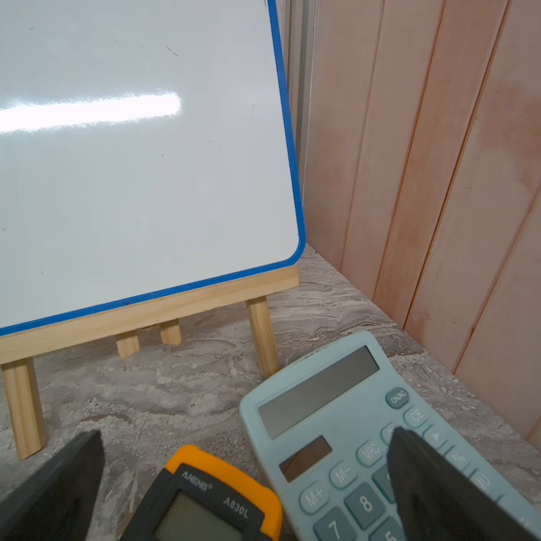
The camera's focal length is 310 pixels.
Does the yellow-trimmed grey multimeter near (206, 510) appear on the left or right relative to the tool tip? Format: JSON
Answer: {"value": "left"}
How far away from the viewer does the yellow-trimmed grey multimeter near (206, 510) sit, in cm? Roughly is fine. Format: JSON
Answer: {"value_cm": 17}
